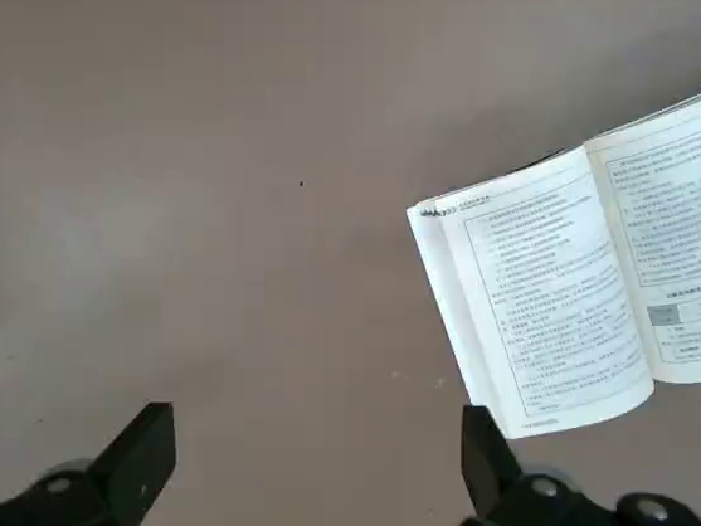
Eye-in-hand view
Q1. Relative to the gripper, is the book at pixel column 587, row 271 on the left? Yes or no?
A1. no

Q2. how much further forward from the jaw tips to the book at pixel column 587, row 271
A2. 0.261 meters forward.

